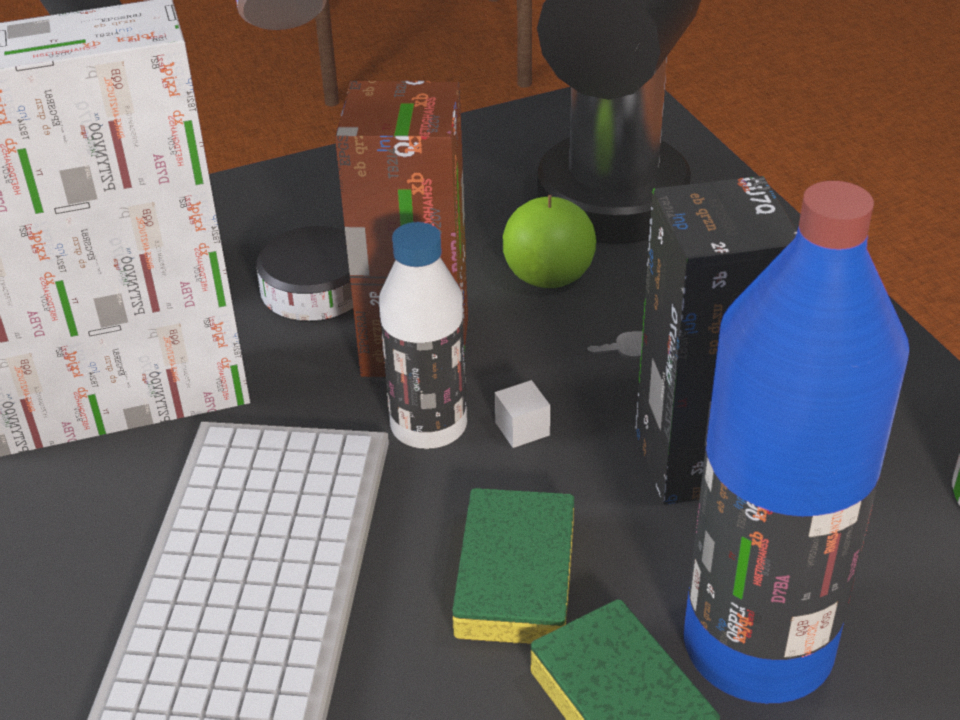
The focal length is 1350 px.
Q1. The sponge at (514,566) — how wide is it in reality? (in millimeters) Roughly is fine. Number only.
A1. 65

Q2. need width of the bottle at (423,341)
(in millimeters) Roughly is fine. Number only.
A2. 52

